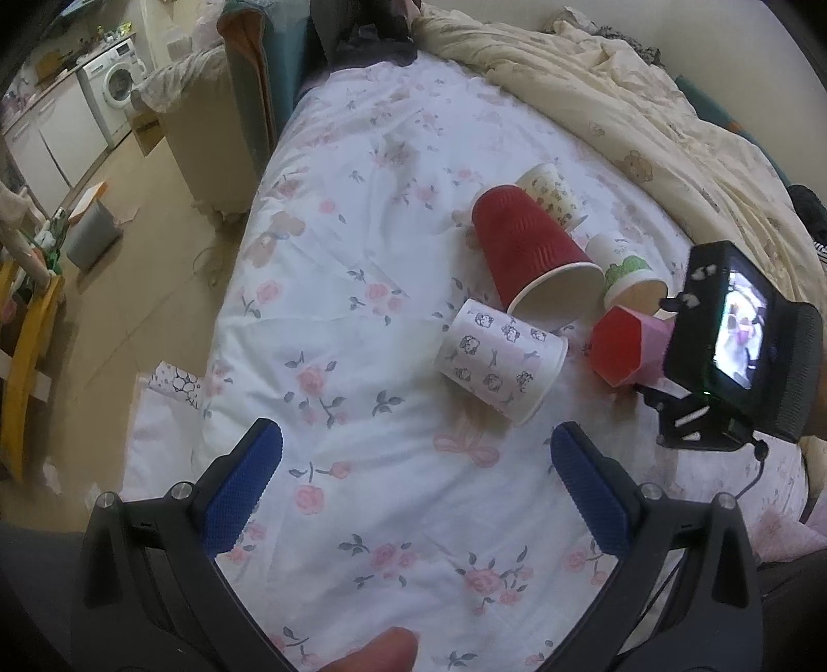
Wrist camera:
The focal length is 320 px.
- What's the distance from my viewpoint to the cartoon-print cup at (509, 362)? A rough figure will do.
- 182 mm.
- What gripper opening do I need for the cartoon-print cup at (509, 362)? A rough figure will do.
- 72 mm.
